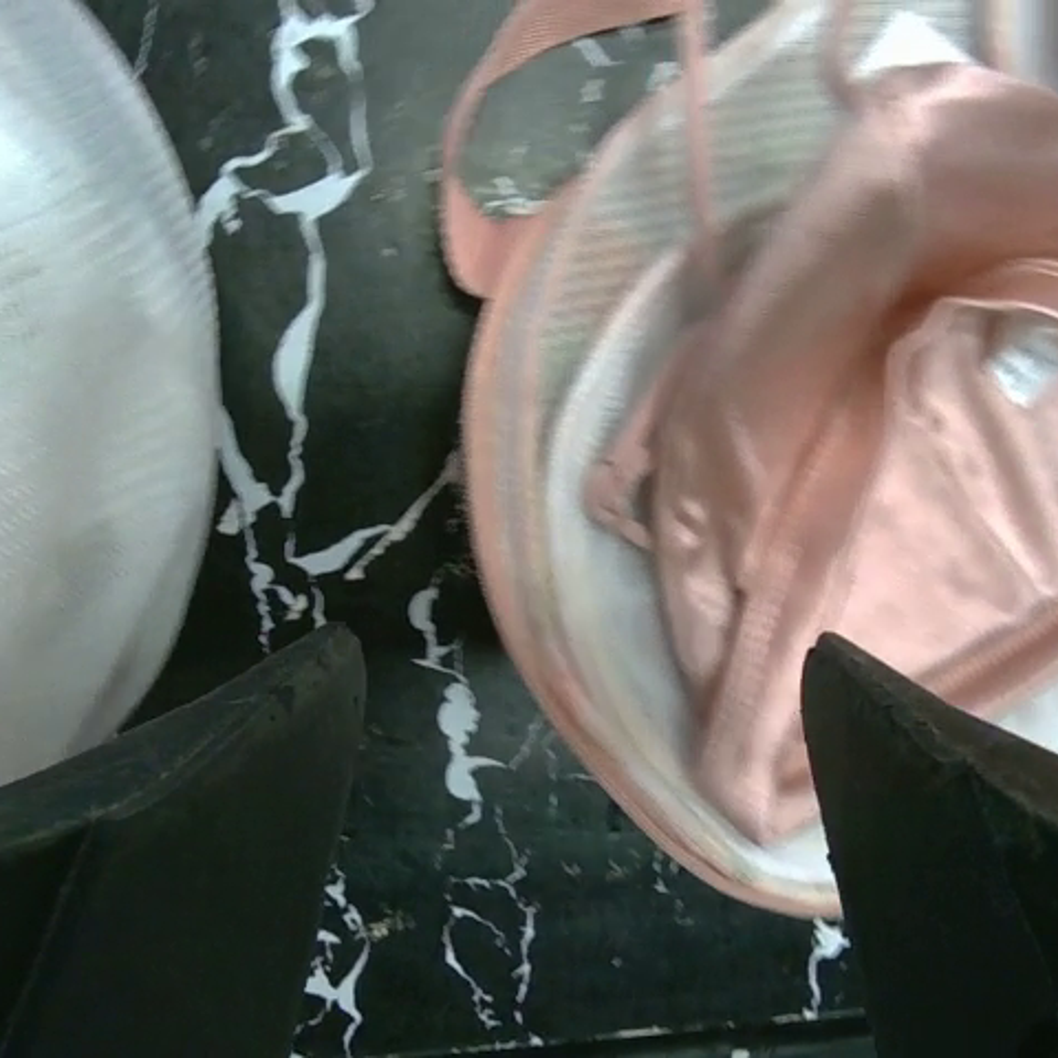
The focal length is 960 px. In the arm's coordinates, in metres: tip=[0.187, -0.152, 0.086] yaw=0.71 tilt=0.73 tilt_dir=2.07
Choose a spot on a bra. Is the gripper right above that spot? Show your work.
Bra: pixel (999, 422)
Where the gripper would land: (548, 604)
Offset right in the picture ≈ 0.100 m
Offset up in the picture ≈ 0.033 m
Picture right, in the arm's axes = (cos(yaw), sin(yaw)) = (cos(0.71), sin(0.71)) = (0.758, 0.652)
Picture up, in the arm's axes = (-sin(yaw), cos(yaw)) = (-0.652, 0.758)
Move = offset right × picture right + offset up × picture up = 0.100 × (0.758, 0.652) + 0.033 × (-0.652, 0.758) = (0.054, 0.090) m
Target = tip + move = (0.187, -0.152) + (0.054, 0.090) = (0.241, -0.062) m
Distance to move = √(0.054² + 0.090²) = 0.105 m
Lined up (within 0.02 m)? 0.105 ≥ 0.02, so no
